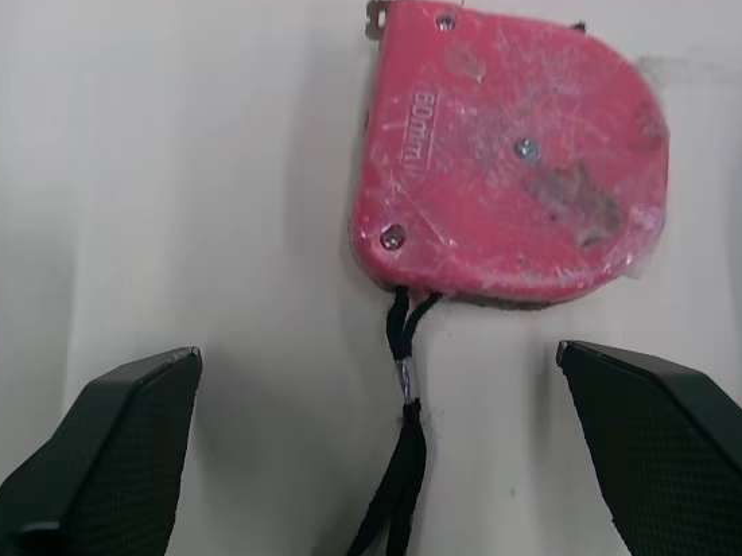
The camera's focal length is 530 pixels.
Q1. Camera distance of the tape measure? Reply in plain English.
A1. Around 10.0 cm.

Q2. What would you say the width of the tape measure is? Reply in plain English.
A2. 6.0 cm, roughly.

